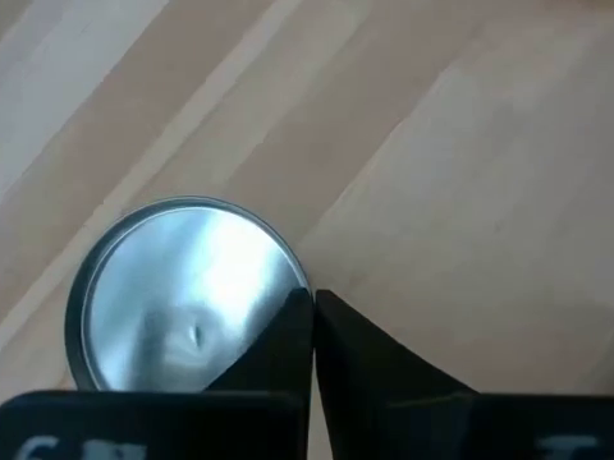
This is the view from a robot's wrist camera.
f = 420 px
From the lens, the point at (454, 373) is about 7.5 inches away.
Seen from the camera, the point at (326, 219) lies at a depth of 7.8 inches.
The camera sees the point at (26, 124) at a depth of 8.2 inches.
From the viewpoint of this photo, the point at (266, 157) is 8.0 inches away.
